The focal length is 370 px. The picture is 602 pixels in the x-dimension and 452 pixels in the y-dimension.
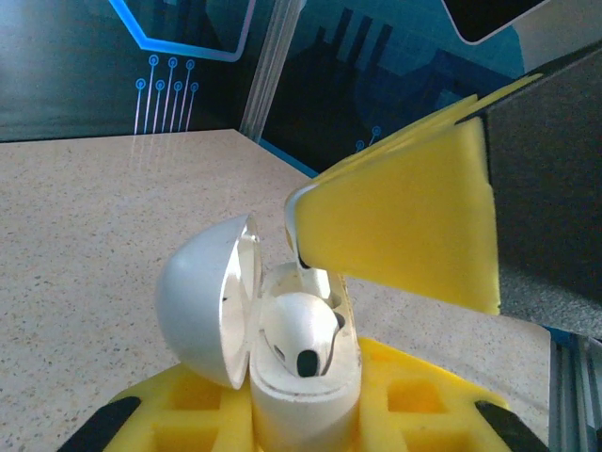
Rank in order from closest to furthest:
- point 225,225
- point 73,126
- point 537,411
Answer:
point 225,225, point 537,411, point 73,126

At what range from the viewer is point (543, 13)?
0.101 m

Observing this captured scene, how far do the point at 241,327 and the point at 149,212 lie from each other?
43.3 centimetres

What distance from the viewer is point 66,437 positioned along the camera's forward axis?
0.233 m

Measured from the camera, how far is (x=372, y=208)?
0.229 ft

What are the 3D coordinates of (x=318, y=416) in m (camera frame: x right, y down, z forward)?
(0.003, 0.030, 0.058)

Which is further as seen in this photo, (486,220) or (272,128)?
(272,128)

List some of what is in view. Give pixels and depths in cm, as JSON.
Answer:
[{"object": "charging case", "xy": [293, 381], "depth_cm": 5.9}]

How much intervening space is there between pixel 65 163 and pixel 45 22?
0.171 metres

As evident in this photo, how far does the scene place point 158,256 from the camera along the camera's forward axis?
0.400 metres

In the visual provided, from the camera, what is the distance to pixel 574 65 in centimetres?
6.3

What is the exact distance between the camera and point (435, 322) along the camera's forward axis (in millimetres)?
474

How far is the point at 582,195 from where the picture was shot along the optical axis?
0.066m

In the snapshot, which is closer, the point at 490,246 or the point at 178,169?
the point at 490,246

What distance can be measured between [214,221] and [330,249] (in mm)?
435

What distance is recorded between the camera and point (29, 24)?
435 millimetres

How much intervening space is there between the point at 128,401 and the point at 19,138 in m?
0.575

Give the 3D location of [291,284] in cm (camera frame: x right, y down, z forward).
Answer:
(-0.2, 1.3, 8.2)
